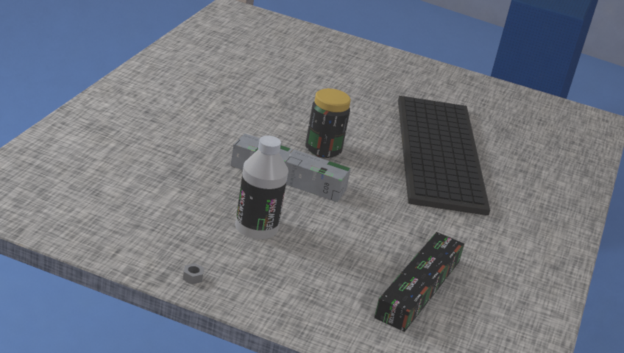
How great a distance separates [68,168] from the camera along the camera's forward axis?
1553 mm

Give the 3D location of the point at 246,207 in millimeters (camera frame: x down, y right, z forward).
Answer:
(44, -93, 1453)

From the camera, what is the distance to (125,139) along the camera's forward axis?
5.417 feet

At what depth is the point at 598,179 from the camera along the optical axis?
1.789 m

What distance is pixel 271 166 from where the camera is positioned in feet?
4.669

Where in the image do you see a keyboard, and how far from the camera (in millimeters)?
(441, 157), 1731 millimeters

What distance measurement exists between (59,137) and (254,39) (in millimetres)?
564

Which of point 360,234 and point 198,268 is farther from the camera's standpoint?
point 360,234

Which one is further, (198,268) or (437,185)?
(437,185)

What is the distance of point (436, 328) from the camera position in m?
1.363

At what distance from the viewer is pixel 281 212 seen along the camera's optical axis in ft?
5.054

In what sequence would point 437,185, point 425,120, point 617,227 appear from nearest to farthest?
1. point 437,185
2. point 425,120
3. point 617,227

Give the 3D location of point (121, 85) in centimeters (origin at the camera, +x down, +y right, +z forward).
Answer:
(-16.0, -33.4, 180.5)

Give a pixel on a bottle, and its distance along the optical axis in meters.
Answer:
[262, 191], 1.431 meters

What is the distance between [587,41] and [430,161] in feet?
9.965

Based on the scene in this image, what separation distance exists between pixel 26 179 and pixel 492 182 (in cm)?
75.2

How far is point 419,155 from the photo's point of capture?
1724mm

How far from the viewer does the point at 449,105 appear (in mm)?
1905

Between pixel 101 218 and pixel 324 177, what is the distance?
344 millimetres
